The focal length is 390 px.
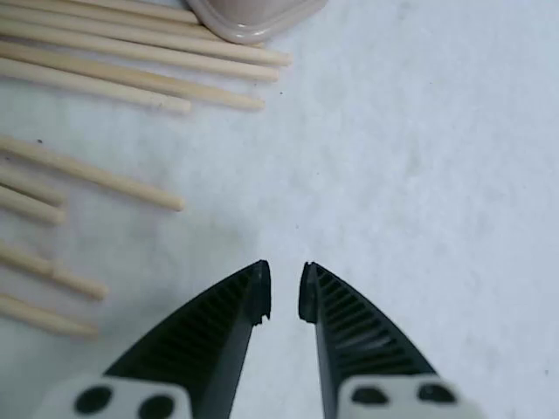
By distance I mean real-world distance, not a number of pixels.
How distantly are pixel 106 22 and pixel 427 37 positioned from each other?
0.641 feet

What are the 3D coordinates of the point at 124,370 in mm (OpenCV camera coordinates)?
(-33, 33, 80)

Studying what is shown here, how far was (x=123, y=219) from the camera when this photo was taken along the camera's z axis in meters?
0.19

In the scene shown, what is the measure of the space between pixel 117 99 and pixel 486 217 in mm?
233

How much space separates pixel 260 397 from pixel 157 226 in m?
0.10

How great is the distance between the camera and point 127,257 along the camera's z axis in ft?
0.62

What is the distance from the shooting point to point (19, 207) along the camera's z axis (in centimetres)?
17.8

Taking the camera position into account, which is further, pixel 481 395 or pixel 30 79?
pixel 481 395

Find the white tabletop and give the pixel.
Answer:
(419, 157)

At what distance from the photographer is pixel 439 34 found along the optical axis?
266 millimetres

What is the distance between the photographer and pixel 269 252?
21.0cm

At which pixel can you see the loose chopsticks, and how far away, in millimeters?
(132, 73), 194 millimeters

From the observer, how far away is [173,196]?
0.641ft

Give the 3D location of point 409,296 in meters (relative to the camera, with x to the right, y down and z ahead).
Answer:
(0.072, 0.051, 0.234)

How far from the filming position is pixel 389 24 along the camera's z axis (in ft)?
0.82

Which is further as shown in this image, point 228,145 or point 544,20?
point 544,20

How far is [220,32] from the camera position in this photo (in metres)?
0.20

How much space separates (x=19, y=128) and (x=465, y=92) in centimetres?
26.4
